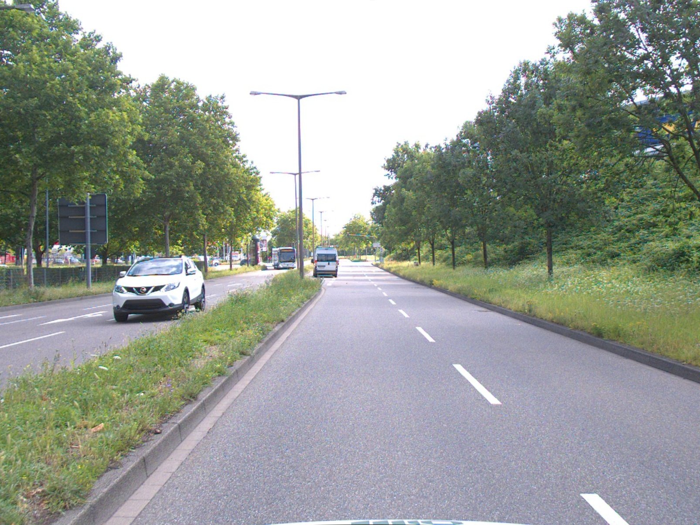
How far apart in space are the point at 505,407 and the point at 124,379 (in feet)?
12.8

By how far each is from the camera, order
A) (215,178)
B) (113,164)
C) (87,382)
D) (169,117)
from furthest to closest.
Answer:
1. (215,178)
2. (169,117)
3. (113,164)
4. (87,382)

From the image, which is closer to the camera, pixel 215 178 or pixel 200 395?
pixel 200 395

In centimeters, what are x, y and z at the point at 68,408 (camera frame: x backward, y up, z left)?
(-562, -109, 221)

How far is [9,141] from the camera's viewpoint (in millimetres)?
30529

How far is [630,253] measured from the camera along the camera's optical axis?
2913 centimetres

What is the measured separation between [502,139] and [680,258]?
9853 millimetres

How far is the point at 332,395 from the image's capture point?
8.20 m

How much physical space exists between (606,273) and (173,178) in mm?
34441

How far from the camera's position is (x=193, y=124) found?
55.0 meters

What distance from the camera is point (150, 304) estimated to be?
19.3m

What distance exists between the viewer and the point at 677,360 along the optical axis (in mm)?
9906

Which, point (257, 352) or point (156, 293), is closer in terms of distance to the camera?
point (257, 352)

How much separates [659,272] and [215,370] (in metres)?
20.2

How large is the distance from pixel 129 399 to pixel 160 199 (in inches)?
1972

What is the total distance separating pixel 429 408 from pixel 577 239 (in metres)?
36.5

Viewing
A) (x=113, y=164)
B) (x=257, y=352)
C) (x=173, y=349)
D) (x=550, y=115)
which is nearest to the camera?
(x=173, y=349)

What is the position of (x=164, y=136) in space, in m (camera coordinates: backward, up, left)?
(-53.18, 9.01, 13.86)

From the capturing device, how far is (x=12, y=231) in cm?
5828

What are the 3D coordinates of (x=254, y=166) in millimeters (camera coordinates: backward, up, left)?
(-72266, 9389, 9714)

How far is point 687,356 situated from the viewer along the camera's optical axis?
10029 millimetres

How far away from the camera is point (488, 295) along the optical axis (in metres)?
24.9

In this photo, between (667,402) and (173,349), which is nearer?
(667,402)
